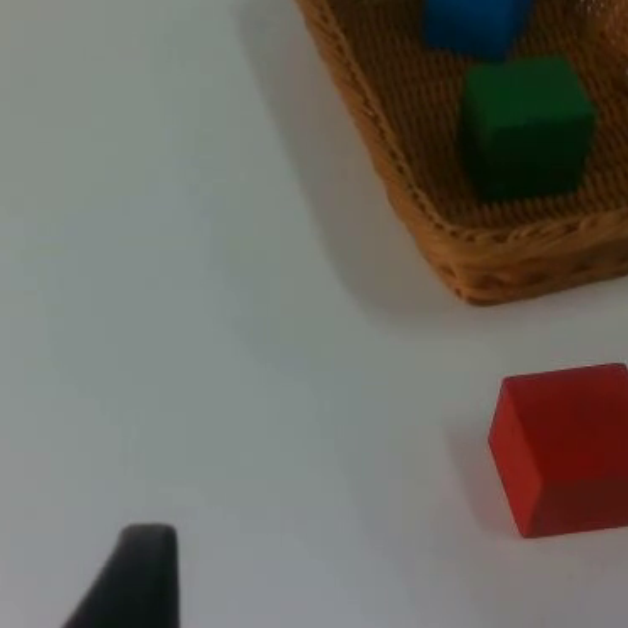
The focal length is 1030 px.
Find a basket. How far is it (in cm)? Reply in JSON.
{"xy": [569, 262], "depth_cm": 47.8}
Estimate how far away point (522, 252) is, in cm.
44.1
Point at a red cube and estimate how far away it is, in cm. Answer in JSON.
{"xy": [576, 448], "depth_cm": 39.6}
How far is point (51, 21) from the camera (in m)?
0.679
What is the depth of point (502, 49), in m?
0.594
